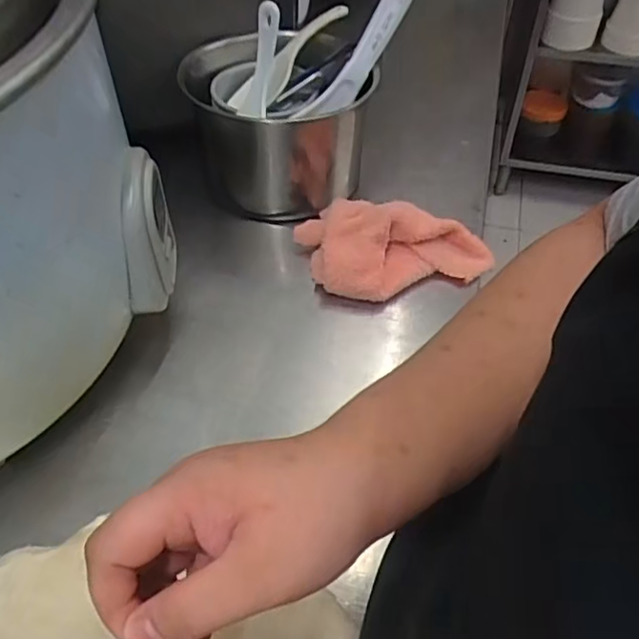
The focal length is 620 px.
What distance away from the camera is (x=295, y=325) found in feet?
1.82

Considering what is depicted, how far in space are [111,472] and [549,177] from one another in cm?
177.8

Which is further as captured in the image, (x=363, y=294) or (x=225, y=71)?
(x=225, y=71)

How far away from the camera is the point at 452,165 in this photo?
0.72m

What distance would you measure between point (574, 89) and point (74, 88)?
1.53 metres

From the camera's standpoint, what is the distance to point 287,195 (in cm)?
63.2

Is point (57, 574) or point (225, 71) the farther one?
point (225, 71)

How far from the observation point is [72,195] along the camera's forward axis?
1.401 ft

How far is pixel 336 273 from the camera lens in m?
0.56

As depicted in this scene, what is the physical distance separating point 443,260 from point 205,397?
0.25 meters

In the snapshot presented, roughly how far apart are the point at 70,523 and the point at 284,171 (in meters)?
0.36

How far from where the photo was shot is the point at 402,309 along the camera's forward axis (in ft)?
1.81

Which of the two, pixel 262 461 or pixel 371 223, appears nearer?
pixel 262 461

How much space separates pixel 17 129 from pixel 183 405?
0.23 meters

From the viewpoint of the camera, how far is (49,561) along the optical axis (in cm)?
37.9

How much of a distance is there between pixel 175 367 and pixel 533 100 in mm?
1617

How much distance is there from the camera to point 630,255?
216 mm

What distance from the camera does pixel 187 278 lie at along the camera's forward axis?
0.57 meters

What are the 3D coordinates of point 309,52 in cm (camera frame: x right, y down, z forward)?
(-1.0, -27.3, 63.9)

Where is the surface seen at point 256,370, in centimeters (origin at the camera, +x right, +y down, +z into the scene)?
(-5.4, 4.3, 52.9)

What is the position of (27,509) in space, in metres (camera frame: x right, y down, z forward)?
(-0.204, 0.133, 0.435)

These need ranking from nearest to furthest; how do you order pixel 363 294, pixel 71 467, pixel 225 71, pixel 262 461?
pixel 262 461 < pixel 71 467 < pixel 363 294 < pixel 225 71

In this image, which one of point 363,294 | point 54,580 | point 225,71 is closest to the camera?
point 54,580
